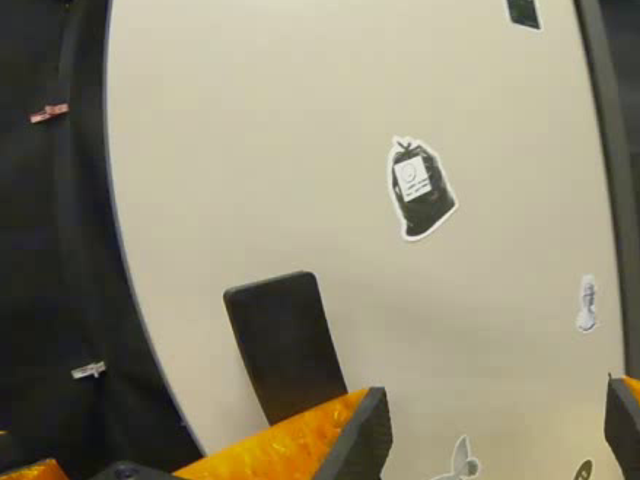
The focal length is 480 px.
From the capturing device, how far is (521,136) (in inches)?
9.81

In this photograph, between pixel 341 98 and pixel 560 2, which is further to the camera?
pixel 560 2

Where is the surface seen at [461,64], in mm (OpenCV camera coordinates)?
(71, -105, 222)

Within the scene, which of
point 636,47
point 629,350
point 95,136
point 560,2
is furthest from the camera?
point 95,136

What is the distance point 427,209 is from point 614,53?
763 millimetres

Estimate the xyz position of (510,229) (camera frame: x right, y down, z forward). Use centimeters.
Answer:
(10.6, -0.5, 24.6)

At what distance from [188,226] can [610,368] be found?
0.34 m

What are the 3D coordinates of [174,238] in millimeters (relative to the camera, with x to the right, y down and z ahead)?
(-49, 1, 153)

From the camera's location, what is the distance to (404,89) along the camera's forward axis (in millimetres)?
204

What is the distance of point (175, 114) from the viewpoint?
151 mm

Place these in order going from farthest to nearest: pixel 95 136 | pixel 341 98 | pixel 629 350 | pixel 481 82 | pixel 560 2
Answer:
pixel 95 136 > pixel 629 350 > pixel 560 2 > pixel 481 82 > pixel 341 98

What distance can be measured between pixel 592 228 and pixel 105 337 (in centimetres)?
103.8

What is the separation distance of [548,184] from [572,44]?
134mm

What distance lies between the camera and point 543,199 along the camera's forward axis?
10.30 inches

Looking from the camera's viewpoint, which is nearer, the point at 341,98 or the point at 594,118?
the point at 341,98

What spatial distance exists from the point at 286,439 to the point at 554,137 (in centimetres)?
25.8

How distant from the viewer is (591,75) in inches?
11.56

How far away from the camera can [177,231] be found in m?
0.15

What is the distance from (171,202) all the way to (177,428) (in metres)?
1.08

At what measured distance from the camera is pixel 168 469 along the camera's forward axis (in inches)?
41.89

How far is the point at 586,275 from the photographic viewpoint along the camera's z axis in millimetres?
292

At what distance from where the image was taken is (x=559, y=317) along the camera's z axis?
275 millimetres

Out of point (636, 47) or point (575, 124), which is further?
point (636, 47)
